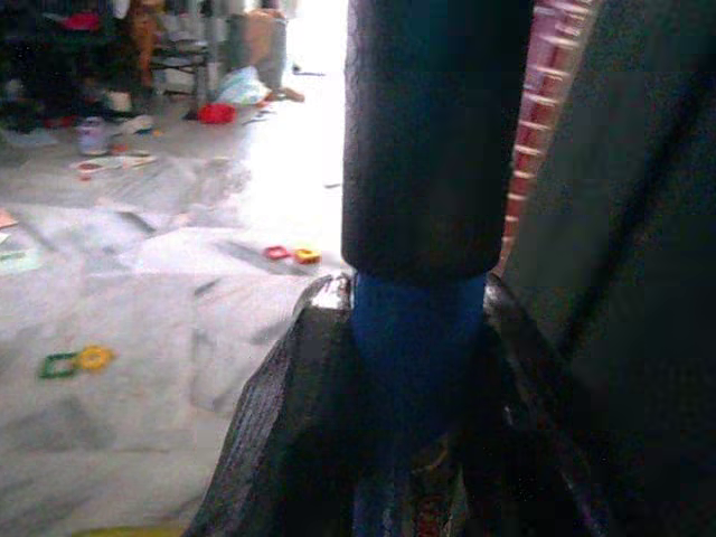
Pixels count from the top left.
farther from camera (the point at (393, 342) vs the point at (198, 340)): the point at (198, 340)
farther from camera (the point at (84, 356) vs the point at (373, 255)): the point at (84, 356)
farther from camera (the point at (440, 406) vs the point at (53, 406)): the point at (53, 406)
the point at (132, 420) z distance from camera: 95 centimeters
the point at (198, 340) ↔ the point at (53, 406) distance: 33 centimeters
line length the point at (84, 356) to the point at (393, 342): 121 centimeters
